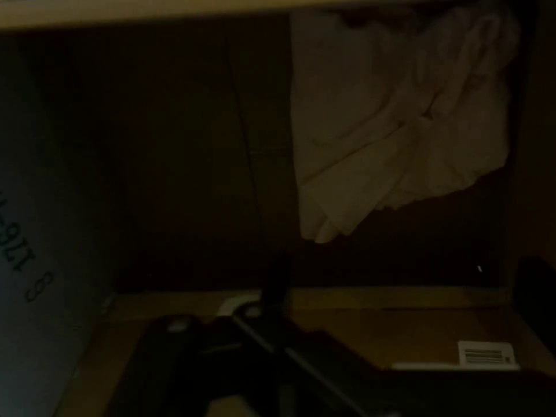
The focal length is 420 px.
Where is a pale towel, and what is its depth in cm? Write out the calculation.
Pixel: (398, 127)
Edges: (292, 126), (508, 113)
Span in pixels = sqrt((508 - 292)**2 + (126 - 113)**2) = 216 px
True span ~ 21.7 cm
Depth = focal length * true span / span in pixels = 420 * 21.7 / 216 = 42.2 cm
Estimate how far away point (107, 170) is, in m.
0.498
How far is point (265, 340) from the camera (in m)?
0.103
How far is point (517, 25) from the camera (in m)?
0.382
